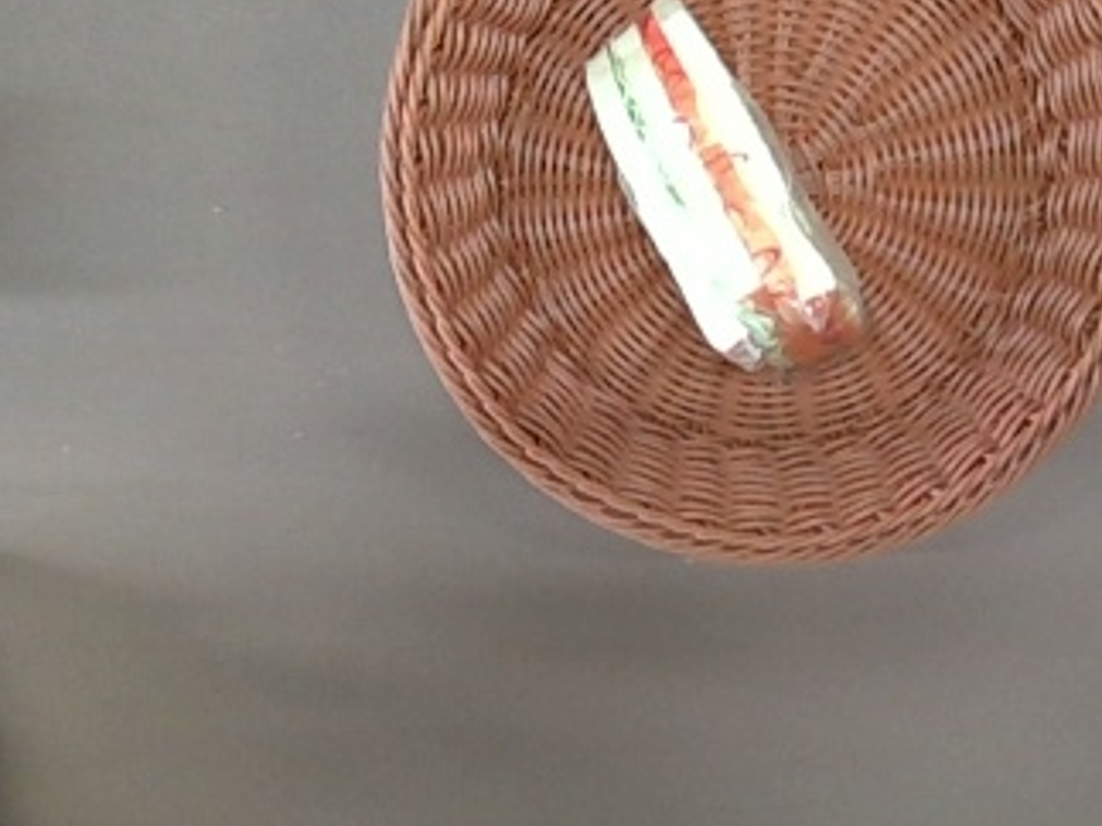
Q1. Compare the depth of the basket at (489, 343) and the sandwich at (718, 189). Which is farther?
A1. the basket

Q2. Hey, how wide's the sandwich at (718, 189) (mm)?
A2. 51 mm

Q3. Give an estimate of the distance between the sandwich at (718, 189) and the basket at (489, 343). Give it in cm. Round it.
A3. 13 cm

